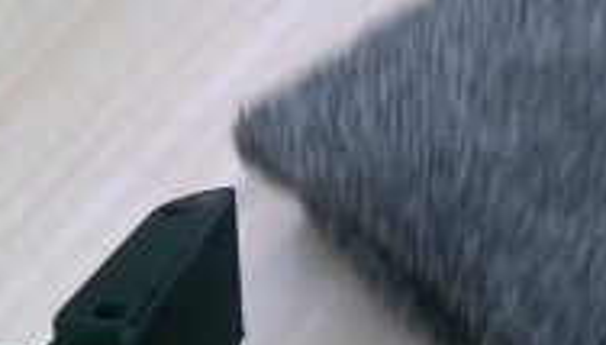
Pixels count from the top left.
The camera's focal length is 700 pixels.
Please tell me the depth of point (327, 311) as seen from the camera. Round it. 15 centimeters
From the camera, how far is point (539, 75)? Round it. 14 centimeters
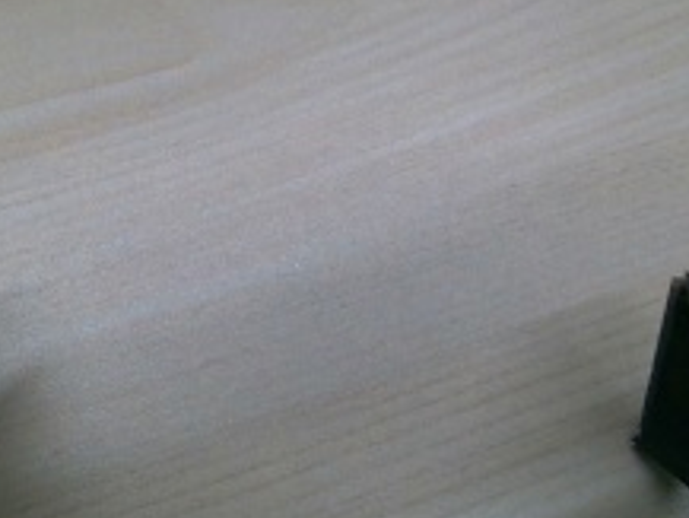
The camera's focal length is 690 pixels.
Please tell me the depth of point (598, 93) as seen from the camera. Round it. 13 centimeters
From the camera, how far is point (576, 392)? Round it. 11 centimeters
